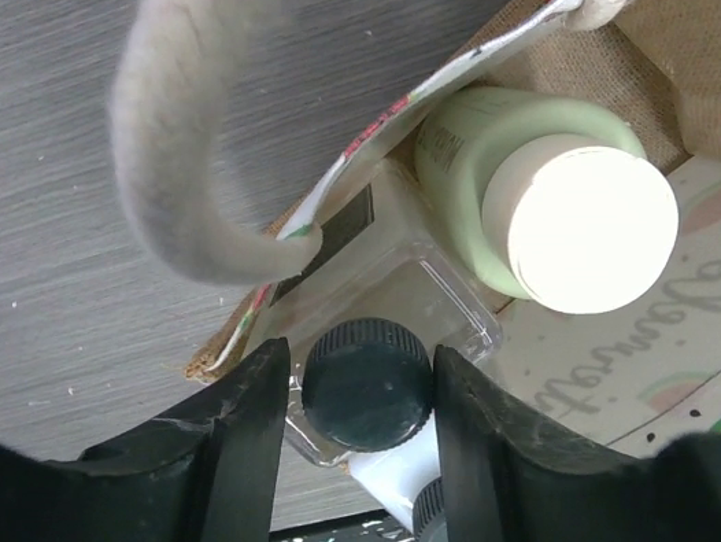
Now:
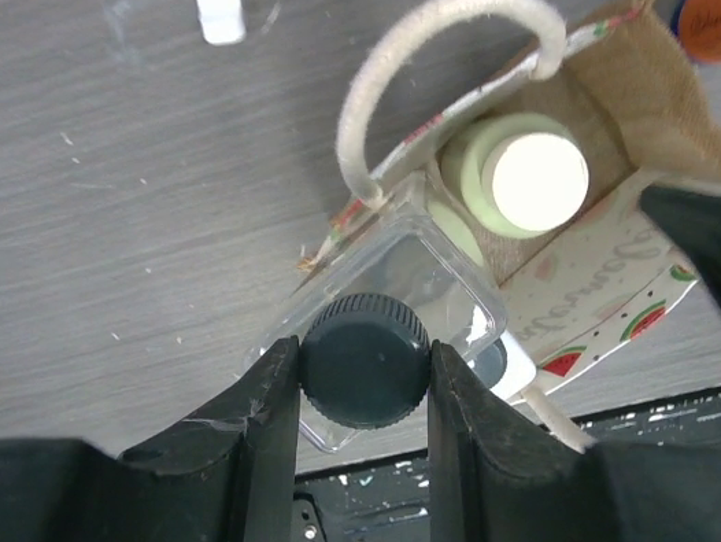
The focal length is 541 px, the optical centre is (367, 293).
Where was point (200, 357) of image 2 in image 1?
[102, 411]
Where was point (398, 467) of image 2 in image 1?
[365, 526]
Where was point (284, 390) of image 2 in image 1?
on the gripper
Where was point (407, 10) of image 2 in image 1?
out of view
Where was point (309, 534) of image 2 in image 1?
out of view
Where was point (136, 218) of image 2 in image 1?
out of view
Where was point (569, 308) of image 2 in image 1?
[601, 373]
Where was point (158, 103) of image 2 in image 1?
out of view
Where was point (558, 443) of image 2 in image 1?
on the gripper
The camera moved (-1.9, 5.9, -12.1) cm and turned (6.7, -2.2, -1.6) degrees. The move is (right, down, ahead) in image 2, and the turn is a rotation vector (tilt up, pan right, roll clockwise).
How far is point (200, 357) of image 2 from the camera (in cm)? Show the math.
In image 1: (102, 411)
Lens distortion: small
Corrected for the turn = (102, 411) rotated by (-6.7, 2.2, 1.6) degrees = (115, 469)
Shift in y = 469 − 357 = 112 px
Pixels from centre = 469 − 293 = 176 px
Depth = (focal length × move down − pixels from centre × move ahead) / shift = (541 × 5.9 − 176 × (-12.1)) / 112 = (3191.9 − (-2129.6)) / 112 = 5321.5 / 112 = 47.5 cm
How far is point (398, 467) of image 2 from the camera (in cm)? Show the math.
In image 1: (365, 526)
Lens distortion: small
Corrected for the turn = (365, 526) rotated by (-6.7, 2.2, 1.6) degrees = (378, 606)
Shift in y = 606 − 467 = 139 px
Pixels from centre = 606 − 293 = 313 px
Depth = (focal length × move down − pixels from centre × move ahead) / shift = (541 × 5.9 − 313 × (-12.1)) / 139 = (3191.9 − (-3787.3)) / 139 = 6979.2 / 139 = 50.2 cm
